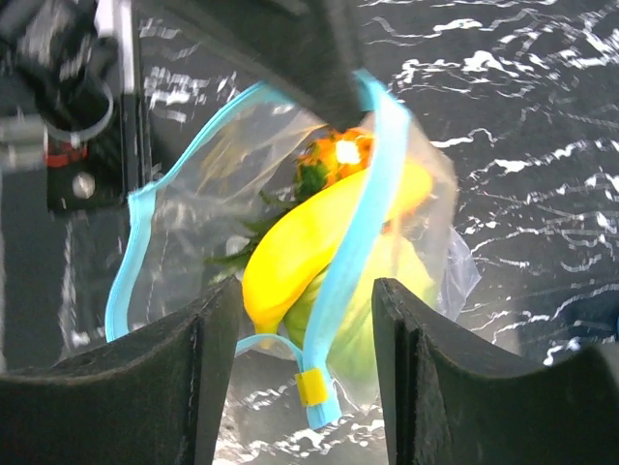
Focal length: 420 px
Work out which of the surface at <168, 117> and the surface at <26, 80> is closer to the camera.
the surface at <26, 80>
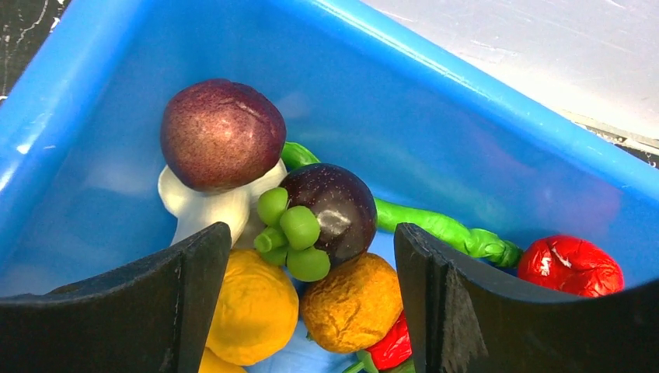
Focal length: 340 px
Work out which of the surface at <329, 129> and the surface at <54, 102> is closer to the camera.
the surface at <54, 102>
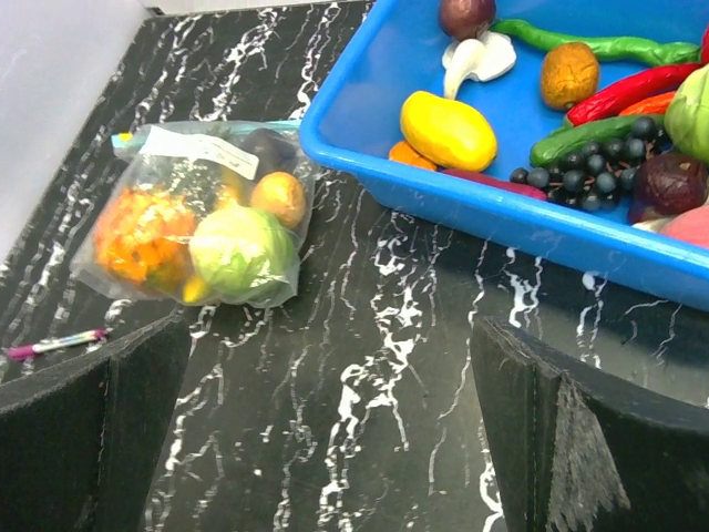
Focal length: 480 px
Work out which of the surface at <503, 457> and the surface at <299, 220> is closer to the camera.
the surface at <503, 457>
